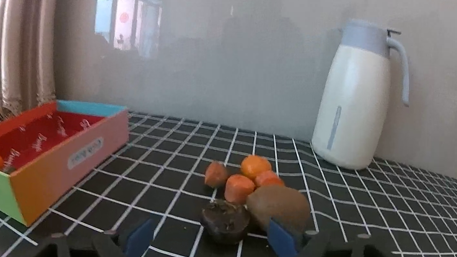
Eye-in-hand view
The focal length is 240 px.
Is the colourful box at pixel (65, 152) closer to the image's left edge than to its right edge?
Yes.

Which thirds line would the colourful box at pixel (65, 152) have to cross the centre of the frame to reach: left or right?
Right.

